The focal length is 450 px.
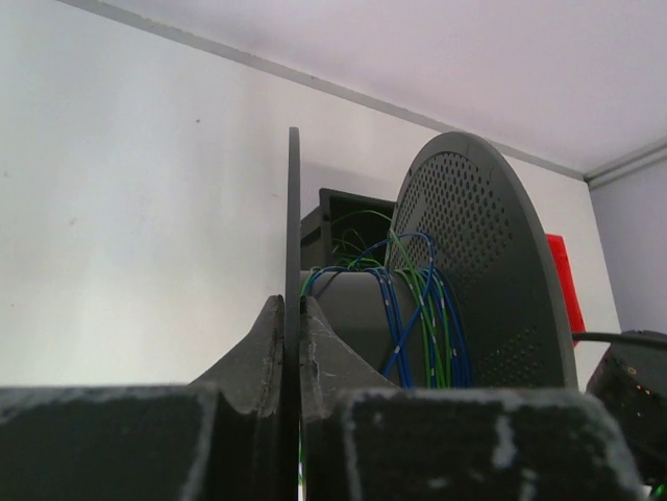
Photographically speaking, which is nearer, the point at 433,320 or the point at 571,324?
the point at 433,320

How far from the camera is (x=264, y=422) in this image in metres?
0.043

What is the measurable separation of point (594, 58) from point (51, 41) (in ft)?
2.245

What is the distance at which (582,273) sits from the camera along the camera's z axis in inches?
31.96

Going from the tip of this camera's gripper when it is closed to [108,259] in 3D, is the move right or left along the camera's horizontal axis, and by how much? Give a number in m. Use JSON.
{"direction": "left", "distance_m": 0.206}

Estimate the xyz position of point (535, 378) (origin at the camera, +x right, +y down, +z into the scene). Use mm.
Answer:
(53, 34, 122)

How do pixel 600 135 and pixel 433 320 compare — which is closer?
pixel 433 320

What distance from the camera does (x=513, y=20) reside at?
568 mm

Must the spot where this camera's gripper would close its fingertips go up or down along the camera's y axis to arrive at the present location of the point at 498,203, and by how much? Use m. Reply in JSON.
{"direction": "up", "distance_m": 0.033}

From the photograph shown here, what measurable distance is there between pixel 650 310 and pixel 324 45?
0.726 metres

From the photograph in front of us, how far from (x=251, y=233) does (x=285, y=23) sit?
0.887ft

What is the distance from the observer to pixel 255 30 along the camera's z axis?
0.565m

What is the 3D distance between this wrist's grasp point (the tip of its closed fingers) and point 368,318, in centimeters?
3.6

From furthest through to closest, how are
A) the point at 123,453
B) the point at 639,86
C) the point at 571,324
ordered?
the point at 639,86
the point at 571,324
the point at 123,453

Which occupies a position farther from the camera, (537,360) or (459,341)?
(459,341)

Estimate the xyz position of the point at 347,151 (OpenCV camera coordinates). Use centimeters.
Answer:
(1.8, -13.6, 62.1)

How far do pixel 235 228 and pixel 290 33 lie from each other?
0.883 ft

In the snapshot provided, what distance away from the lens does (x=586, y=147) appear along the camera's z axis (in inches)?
33.46

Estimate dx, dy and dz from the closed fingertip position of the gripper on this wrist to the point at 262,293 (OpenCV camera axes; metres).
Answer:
(-0.066, 0.030, 0.344)

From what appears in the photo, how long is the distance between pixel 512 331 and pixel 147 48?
21.03 inches

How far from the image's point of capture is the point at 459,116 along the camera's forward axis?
745mm

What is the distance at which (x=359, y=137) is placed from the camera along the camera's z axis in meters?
0.642

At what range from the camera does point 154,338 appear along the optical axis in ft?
1.378

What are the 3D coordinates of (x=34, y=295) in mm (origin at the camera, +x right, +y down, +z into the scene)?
(-267, 41, 378)

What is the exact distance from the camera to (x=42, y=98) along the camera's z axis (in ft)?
1.417

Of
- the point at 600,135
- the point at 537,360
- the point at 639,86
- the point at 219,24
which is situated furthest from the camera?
the point at 600,135

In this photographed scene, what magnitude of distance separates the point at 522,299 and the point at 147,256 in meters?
0.394
